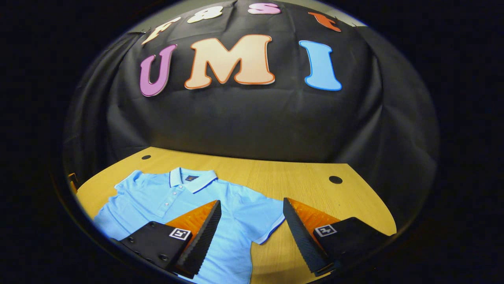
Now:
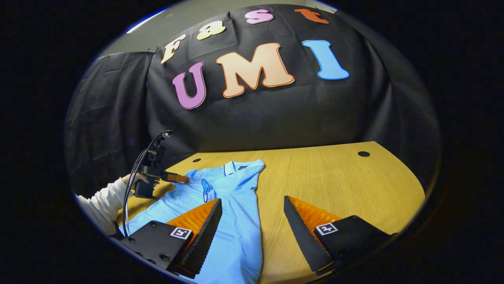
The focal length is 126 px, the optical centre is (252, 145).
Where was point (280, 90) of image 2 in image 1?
[254, 90]
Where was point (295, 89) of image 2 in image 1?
[272, 92]
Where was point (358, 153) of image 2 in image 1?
[329, 177]
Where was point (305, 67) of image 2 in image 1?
[292, 69]
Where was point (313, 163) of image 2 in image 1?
[275, 185]
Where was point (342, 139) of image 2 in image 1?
[313, 157]
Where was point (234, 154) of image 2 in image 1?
[187, 156]
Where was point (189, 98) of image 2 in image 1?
[150, 84]
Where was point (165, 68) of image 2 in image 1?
[143, 49]
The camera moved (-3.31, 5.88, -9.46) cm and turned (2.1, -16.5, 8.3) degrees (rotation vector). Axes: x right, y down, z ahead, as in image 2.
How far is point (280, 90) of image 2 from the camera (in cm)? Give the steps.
In image 1: (254, 90)
Lens distortion: too large to triangulate
Depth by eye: about 52.1 cm
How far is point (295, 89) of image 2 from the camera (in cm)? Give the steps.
In image 1: (272, 92)
Lens distortion: too large to triangulate
Depth by eye: about 50.1 cm
